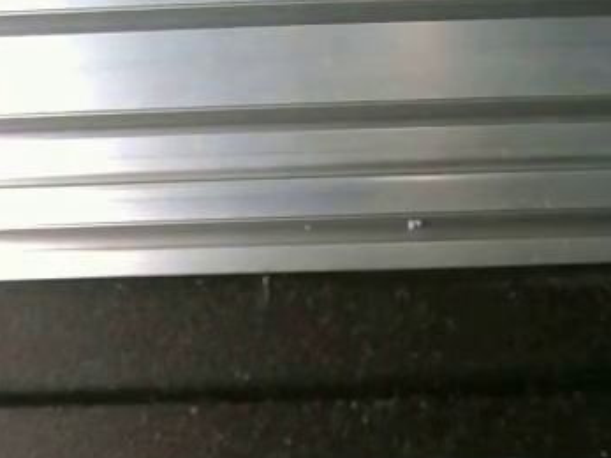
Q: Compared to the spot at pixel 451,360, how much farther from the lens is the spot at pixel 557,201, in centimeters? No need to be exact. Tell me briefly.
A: The spot at pixel 557,201 is 18 centimeters farther back.
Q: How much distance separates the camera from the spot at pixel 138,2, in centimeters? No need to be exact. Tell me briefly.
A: Its depth is about 26 centimeters.
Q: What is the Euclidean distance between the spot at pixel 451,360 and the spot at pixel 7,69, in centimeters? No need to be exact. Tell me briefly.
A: ~25 centimeters
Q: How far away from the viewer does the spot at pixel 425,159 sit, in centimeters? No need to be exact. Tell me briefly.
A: Depth: 23 centimeters.
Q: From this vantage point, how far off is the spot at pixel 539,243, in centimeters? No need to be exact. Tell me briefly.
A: Roughly 22 centimeters from the viewpoint.
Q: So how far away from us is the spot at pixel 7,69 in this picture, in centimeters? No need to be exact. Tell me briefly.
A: The spot at pixel 7,69 sits about 26 centimeters away.
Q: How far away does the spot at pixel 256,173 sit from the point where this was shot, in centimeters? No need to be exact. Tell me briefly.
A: Somewhere near 24 centimeters.
